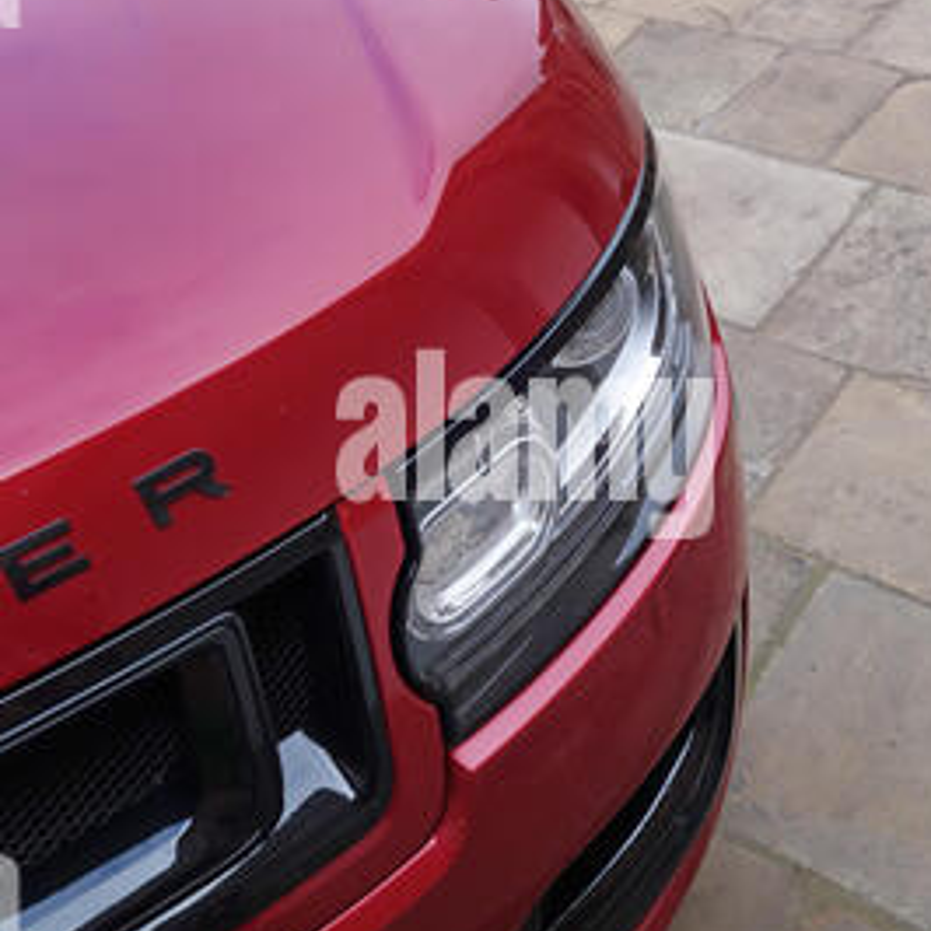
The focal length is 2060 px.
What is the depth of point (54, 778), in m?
1.757
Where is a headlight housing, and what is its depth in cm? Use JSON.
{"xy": [558, 477], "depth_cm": 197.7}
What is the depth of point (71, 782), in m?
1.764
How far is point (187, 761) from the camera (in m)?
1.788
